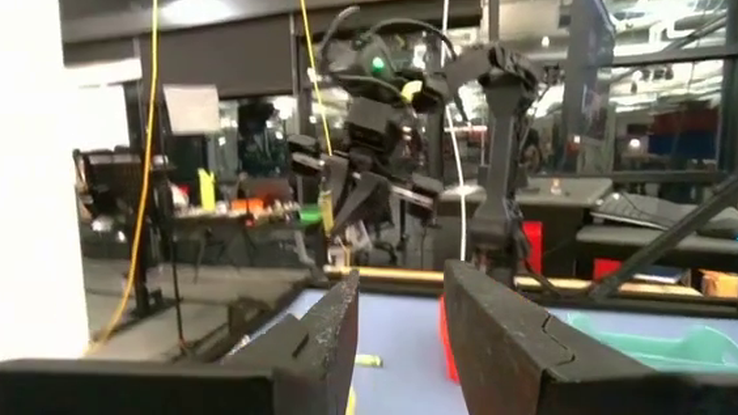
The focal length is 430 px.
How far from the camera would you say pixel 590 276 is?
1.009 m

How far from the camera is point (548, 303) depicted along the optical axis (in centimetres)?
71.5

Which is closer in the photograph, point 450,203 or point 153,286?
point 450,203

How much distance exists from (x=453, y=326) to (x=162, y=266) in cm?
371.6

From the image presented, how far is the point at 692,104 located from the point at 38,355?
402.5cm

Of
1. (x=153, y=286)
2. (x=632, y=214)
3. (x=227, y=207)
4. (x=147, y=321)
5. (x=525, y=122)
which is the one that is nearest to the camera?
(x=525, y=122)

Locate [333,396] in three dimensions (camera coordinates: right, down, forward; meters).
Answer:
(-0.005, 0.028, 0.063)

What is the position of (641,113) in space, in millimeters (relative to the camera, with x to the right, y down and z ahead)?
(2116, -732, 3347)

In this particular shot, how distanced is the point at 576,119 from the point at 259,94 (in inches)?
125.00

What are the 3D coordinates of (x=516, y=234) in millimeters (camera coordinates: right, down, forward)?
(244, 46, 716)

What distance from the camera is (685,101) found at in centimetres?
321.3

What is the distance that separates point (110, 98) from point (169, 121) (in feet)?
2.438

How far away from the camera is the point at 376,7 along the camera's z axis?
3.455 metres

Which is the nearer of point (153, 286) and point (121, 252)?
point (153, 286)

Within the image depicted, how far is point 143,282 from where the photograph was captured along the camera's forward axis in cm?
288.1

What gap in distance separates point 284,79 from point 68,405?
12.865 ft

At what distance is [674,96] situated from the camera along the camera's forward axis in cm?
323.9

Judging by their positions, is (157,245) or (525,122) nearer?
(525,122)

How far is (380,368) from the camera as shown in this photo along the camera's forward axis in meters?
0.528

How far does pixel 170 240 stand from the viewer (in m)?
2.776

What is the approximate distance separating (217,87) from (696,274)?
12.296 ft

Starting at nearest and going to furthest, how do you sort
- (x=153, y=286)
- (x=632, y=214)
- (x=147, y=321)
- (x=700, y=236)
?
(x=700, y=236)
(x=632, y=214)
(x=147, y=321)
(x=153, y=286)

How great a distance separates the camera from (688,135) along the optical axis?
321.8 centimetres
